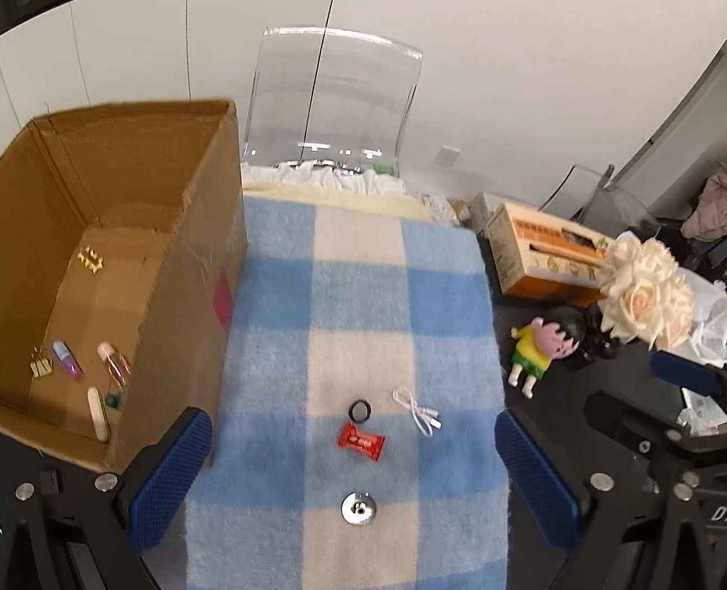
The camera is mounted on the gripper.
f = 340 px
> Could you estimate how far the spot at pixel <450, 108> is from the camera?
1.06 m
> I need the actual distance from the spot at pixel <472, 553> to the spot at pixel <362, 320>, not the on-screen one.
0.33 m
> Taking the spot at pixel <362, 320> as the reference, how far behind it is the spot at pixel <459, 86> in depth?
0.56 m
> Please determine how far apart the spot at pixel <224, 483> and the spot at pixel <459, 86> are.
1.24 m
